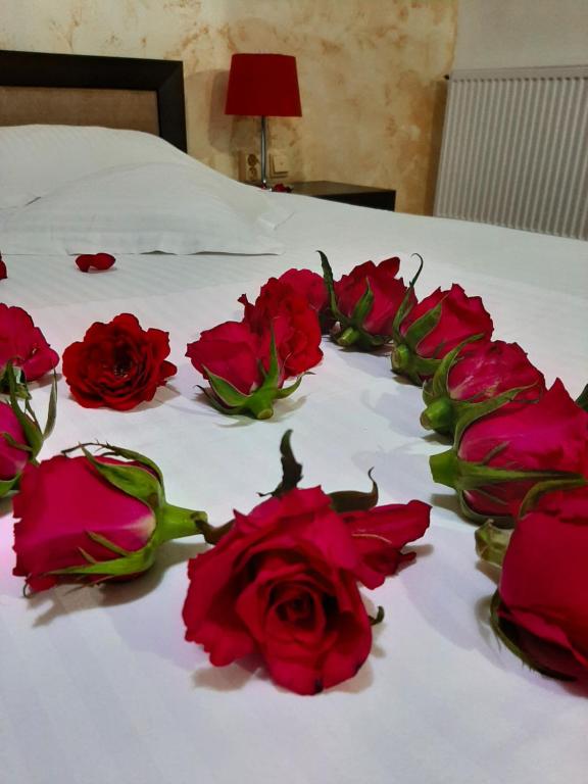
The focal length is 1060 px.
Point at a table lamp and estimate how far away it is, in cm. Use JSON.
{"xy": [263, 91], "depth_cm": 300.5}
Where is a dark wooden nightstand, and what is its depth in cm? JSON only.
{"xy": [347, 193], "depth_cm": 324.6}
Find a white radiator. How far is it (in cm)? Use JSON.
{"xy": [517, 150], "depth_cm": 355.2}
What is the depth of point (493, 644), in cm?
110.6
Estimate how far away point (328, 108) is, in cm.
351.4
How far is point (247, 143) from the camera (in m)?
3.336
